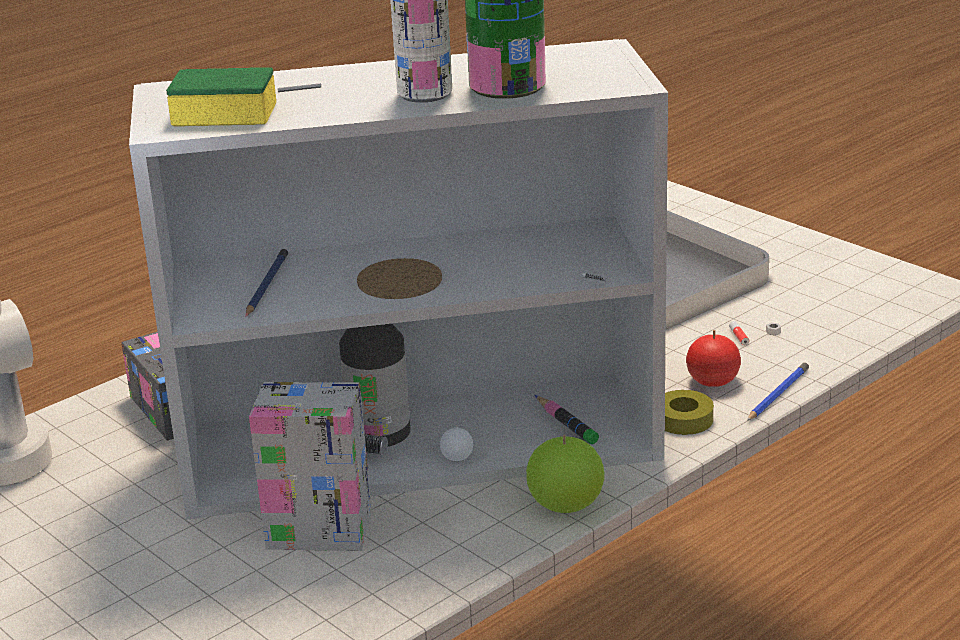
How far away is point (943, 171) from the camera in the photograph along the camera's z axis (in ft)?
13.537

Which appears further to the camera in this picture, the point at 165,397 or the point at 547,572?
the point at 165,397

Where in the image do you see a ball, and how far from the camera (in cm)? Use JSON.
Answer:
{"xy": [456, 444], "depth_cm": 169.5}

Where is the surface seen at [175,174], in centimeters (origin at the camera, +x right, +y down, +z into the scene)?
(-31.1, -14.9, 167.2)

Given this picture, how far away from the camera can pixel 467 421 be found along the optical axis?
5.863 ft

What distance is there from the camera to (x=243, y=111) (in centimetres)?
150.2

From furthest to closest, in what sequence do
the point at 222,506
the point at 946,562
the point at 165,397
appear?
the point at 946,562
the point at 165,397
the point at 222,506

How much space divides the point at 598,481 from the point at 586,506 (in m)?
0.030

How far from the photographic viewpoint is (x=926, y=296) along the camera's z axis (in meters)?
2.032

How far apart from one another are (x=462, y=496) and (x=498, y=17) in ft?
1.621

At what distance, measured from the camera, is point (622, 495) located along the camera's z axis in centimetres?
166.9

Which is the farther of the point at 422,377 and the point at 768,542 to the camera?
the point at 768,542

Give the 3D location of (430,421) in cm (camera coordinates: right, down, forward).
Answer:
(-5.4, 11.1, 179.1)

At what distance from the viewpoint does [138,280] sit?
3.765m

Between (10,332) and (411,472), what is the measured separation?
0.438 metres

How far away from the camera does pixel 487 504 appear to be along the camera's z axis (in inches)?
65.57

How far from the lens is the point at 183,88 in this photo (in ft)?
4.915

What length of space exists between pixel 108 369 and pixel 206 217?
5.818 feet
